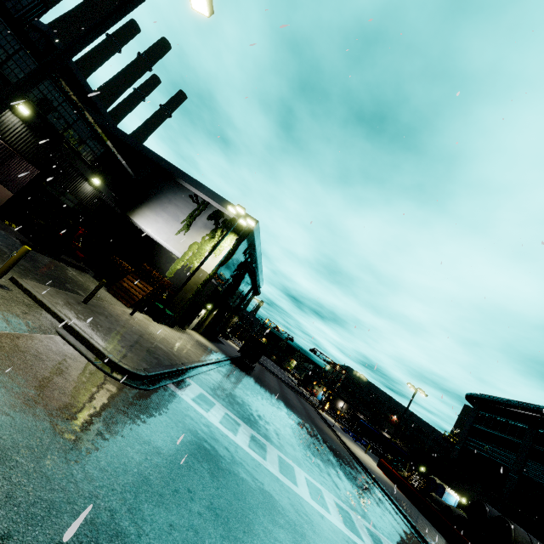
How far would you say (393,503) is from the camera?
59.9 feet

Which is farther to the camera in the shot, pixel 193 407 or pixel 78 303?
pixel 78 303

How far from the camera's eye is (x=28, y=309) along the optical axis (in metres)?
7.78

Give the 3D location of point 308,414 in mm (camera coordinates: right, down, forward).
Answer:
(4656, 17928, 34250)

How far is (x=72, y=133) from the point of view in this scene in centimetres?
1625

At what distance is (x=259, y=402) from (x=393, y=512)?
10.4 metres

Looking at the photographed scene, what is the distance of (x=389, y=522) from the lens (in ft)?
45.8

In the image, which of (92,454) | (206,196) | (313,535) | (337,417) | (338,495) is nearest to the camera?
(92,454)

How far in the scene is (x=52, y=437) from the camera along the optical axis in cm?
450

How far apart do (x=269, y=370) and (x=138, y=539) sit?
5387cm

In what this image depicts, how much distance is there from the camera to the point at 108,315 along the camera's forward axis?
12148mm

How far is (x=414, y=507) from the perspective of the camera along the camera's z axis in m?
21.7

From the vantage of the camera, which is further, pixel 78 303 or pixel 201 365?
pixel 201 365

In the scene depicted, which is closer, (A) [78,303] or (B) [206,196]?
(A) [78,303]

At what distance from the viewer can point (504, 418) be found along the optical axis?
31.0 meters

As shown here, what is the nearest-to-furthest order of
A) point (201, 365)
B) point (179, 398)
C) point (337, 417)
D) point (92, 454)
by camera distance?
1. point (92, 454)
2. point (179, 398)
3. point (201, 365)
4. point (337, 417)

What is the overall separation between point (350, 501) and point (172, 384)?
992 centimetres

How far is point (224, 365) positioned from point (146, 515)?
782 inches

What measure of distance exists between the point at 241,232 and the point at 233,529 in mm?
18798

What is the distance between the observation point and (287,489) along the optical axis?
9055 mm

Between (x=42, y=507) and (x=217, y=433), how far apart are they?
6.40 metres

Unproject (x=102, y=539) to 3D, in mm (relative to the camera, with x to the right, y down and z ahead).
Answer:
(-2230, 3515, 3576)

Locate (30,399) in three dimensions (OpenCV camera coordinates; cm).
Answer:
(-437, 231, 492)
